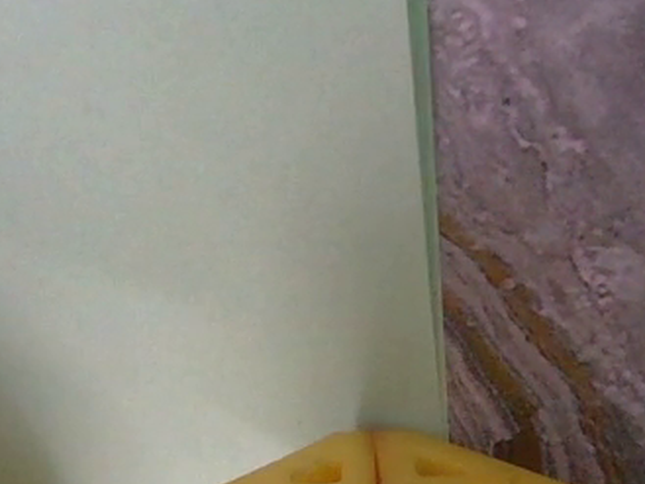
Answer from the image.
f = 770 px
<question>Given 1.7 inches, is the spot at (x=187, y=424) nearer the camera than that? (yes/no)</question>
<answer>no</answer>
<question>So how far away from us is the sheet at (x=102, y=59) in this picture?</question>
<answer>8.6 centimetres</answer>
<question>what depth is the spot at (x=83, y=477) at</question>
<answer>12.4 centimetres</answer>
